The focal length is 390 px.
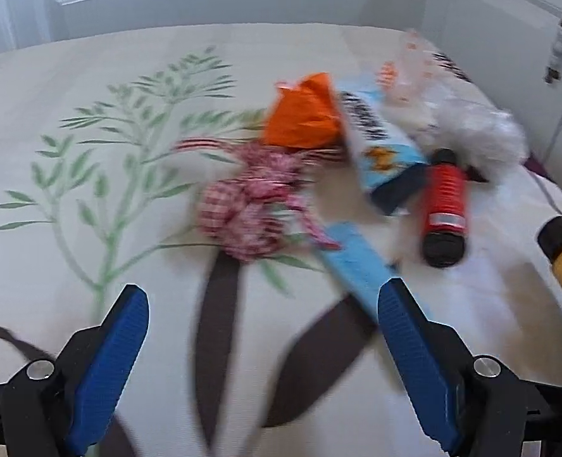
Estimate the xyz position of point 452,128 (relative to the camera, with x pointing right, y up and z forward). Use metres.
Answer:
(0.094, 0.052, 0.191)

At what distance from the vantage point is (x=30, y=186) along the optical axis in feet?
0.65

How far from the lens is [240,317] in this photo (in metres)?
0.15

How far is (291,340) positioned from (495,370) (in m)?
0.08

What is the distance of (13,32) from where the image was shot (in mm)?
471

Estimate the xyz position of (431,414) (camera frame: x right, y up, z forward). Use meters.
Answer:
(0.034, -0.043, 0.077)

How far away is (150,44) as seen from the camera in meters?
0.35

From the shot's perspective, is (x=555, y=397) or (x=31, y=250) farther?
(x=31, y=250)

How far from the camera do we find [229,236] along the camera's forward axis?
0.16 metres

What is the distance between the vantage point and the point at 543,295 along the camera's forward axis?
0.16 meters

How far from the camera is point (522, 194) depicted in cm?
20.3

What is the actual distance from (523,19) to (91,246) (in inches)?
26.53

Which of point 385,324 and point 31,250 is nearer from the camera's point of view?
point 385,324

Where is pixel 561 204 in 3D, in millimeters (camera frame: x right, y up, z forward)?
(177, 10, 198)

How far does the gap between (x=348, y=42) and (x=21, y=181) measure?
0.32 metres

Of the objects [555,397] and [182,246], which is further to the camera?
[182,246]

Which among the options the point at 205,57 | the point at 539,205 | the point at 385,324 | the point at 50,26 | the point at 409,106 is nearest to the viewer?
the point at 385,324

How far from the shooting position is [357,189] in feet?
0.67

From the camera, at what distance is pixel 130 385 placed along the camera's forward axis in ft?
0.42

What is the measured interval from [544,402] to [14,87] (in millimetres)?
430

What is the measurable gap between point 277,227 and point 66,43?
38.7 cm

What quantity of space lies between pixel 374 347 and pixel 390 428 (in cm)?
3.4

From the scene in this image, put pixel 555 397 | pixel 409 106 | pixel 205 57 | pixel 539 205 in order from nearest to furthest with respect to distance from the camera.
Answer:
1. pixel 555 397
2. pixel 539 205
3. pixel 409 106
4. pixel 205 57
